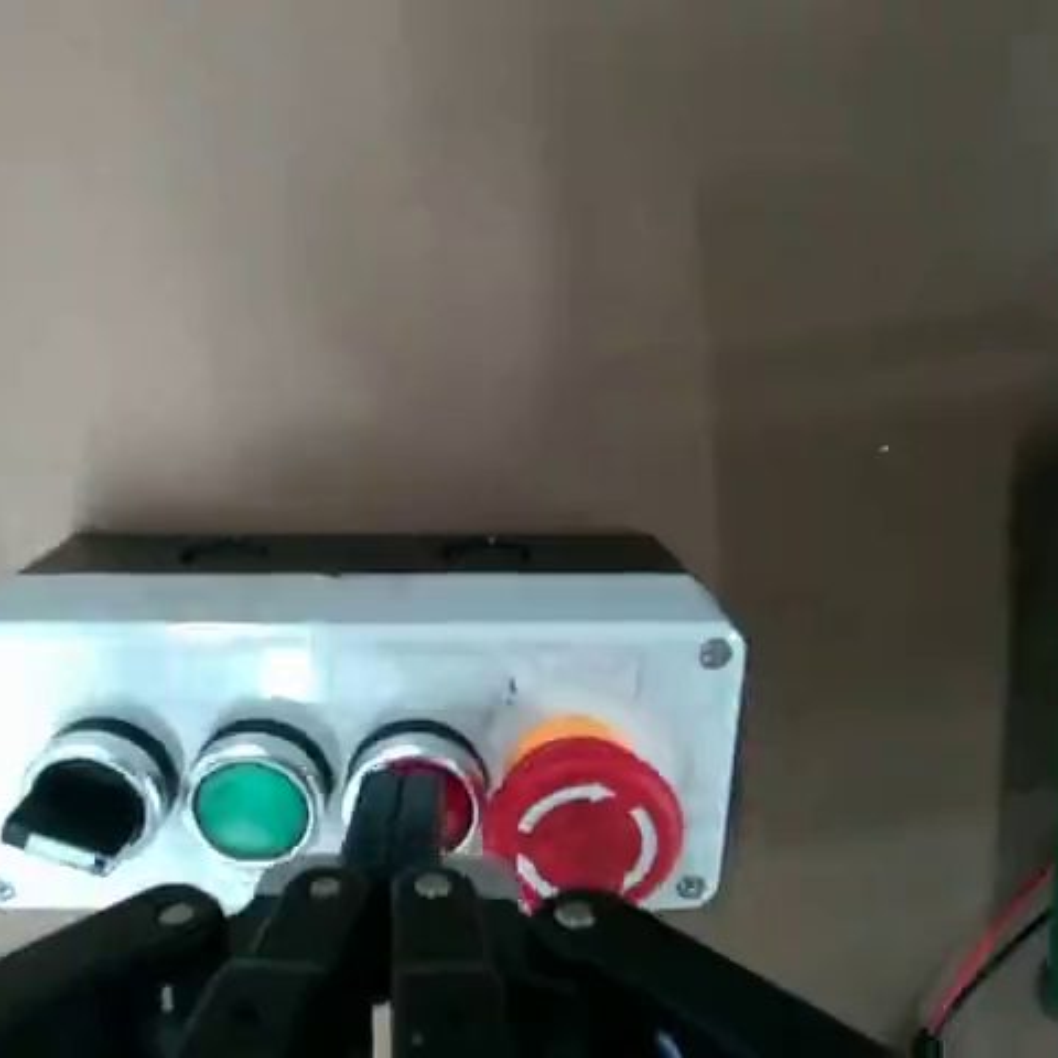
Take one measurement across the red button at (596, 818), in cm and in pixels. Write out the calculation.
Actual size: about 3.8 cm
Edges: (483, 824), (681, 815)
Size in pixels = sqrt((681 - 483)^2 + (824 - 815)^2) = 198 px
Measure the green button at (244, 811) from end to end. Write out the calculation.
Actual size: about 2.3 cm
Edges: (195, 811), (309, 811)
Size in pixels = 309 - 195 = 114 px
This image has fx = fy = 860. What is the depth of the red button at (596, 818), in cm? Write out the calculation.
Distance = focal length * actual size / size in pixels = 860 * 3.8 / 198 = 16.5 cm
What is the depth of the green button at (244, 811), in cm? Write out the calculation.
Distance = focal length * actual size / size in pixels = 860 * 2.3 / 114 = 17.4 cm
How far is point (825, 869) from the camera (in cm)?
27.0
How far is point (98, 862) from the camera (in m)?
0.162
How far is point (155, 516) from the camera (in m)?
0.234
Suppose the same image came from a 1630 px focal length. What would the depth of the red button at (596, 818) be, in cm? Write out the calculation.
Distance = focal length * actual size / size in pixels = 1630 * 3.8 / 198 = 31.3 cm
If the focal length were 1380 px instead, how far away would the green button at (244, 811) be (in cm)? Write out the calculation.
Distance = focal length * actual size / size in pixels = 1380 * 2.3 / 114 = 27.8 cm
